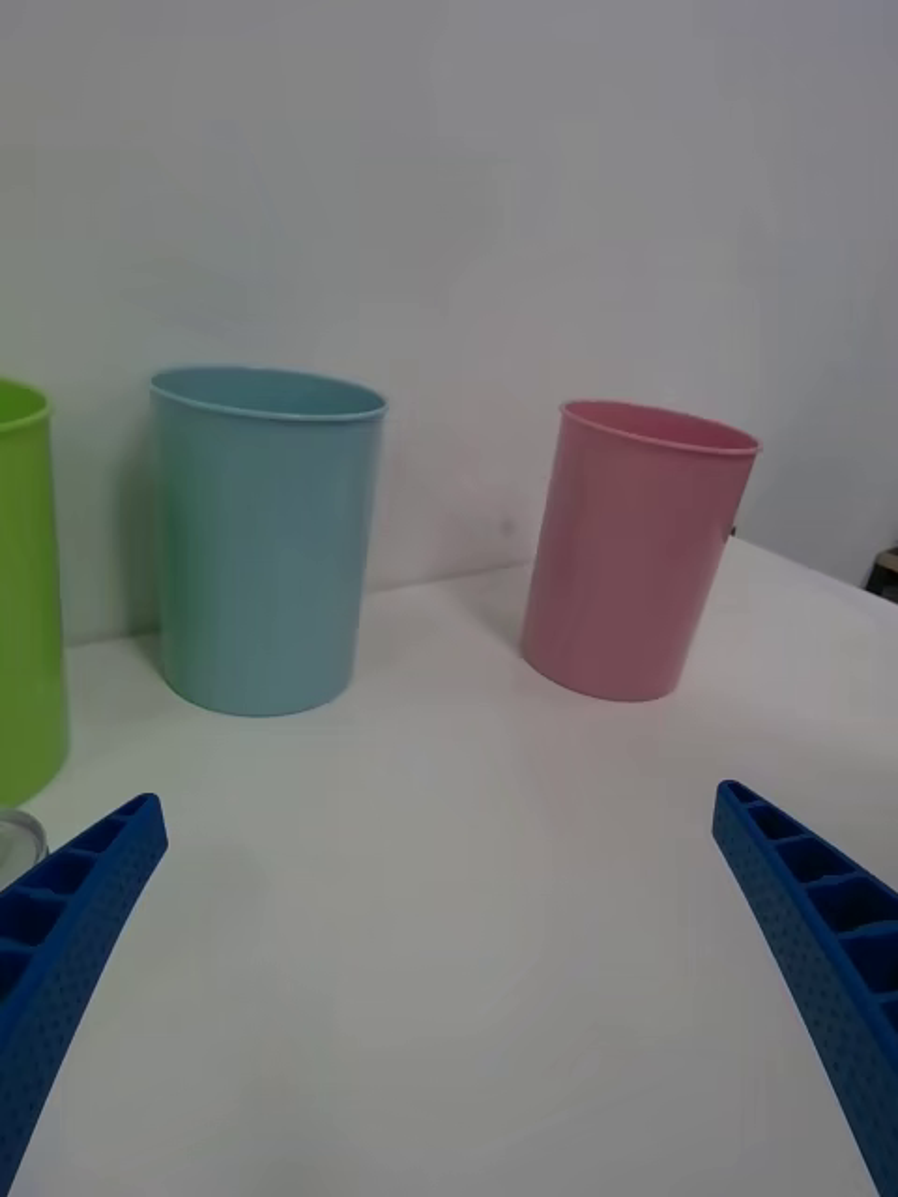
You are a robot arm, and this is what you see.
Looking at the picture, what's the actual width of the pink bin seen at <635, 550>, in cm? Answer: 15.0 cm.
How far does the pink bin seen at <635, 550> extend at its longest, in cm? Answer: 26.9 cm.
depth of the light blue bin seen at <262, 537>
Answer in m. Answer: 0.478 m.
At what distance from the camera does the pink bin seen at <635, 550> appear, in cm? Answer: 57.0 cm.
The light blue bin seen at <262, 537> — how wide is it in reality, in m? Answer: 0.146 m.
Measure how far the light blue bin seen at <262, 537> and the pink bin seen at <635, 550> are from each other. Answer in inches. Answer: 11.1 in.
